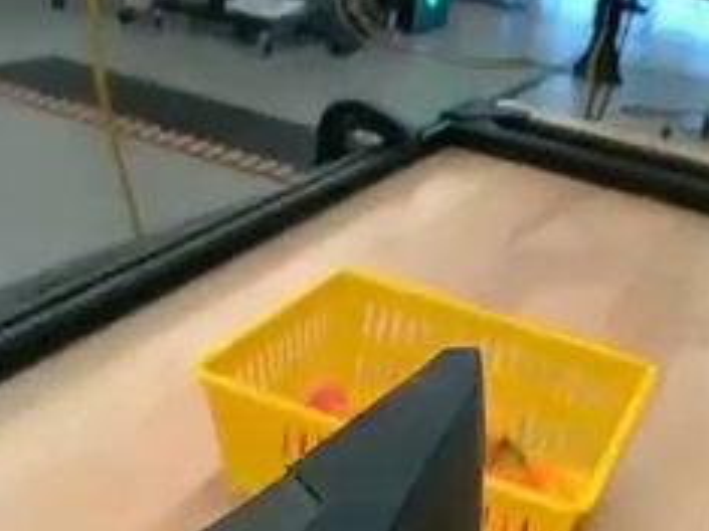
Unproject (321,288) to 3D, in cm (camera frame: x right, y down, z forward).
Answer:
(-1.2, 1.0, 43.0)

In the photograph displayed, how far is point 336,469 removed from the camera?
0.076 m

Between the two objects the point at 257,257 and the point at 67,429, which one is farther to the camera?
the point at 257,257

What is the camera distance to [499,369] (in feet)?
1.375

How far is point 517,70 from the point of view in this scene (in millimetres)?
4505

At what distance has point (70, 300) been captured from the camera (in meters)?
0.486

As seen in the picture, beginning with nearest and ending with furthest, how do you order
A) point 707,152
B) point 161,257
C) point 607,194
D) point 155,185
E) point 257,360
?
1. point 257,360
2. point 161,257
3. point 607,194
4. point 707,152
5. point 155,185

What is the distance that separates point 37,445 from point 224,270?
0.595 feet

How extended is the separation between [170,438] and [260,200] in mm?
233

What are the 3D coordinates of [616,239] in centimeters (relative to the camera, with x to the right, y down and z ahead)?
(18.2, -1.8, 65.9)

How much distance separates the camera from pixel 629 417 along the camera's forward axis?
350mm

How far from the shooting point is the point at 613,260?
0.625 m

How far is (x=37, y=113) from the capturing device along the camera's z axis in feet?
10.909

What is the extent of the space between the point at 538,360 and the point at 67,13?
448.0 cm

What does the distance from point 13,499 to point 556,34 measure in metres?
4.918

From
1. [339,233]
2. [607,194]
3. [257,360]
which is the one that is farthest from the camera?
[607,194]

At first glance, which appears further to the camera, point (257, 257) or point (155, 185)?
point (155, 185)

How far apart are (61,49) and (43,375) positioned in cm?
380.7

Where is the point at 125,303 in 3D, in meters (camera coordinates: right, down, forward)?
(-0.109, 0.018, 0.510)

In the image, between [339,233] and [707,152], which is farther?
[707,152]

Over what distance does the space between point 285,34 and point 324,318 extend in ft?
14.219

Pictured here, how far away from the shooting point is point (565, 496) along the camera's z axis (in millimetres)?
389

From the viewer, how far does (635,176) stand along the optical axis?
0.750 meters
